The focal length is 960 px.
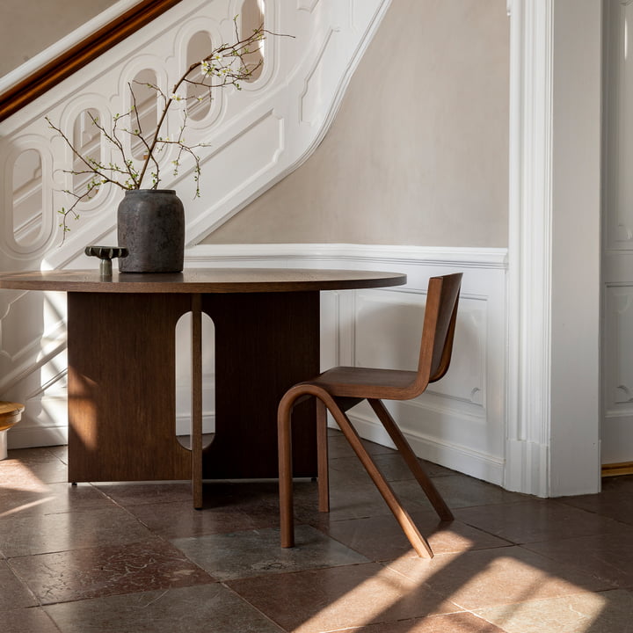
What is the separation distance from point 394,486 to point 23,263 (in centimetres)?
195

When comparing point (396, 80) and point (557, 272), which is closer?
point (557, 272)

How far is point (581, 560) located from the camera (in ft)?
8.91

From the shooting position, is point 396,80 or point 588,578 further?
point 396,80

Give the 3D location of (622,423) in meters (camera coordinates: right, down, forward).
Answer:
(1.20, 0.42, 3.77)

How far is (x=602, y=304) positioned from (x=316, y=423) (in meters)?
1.20

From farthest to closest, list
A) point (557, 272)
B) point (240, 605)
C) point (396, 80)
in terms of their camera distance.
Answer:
1. point (396, 80)
2. point (557, 272)
3. point (240, 605)

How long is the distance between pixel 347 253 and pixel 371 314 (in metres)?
0.32

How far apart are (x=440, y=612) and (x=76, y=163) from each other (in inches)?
180

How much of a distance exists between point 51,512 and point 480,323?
172cm

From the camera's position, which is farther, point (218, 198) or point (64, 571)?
point (218, 198)

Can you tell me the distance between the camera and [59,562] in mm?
2693

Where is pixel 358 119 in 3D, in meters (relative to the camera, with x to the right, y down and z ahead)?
(0.19, -0.91, 4.44)

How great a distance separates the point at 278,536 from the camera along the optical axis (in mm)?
2949

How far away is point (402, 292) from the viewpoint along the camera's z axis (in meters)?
4.18

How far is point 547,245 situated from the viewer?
132 inches

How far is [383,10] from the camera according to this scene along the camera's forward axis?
4.25 meters

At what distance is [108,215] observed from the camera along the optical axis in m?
4.36

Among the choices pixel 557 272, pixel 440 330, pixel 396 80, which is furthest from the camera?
pixel 396 80

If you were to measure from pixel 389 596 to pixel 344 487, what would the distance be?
3.71ft

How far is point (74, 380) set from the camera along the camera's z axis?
3.51 m

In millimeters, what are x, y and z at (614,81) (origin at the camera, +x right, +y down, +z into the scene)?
(1133, -892, 3641)

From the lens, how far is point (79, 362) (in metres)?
3.51
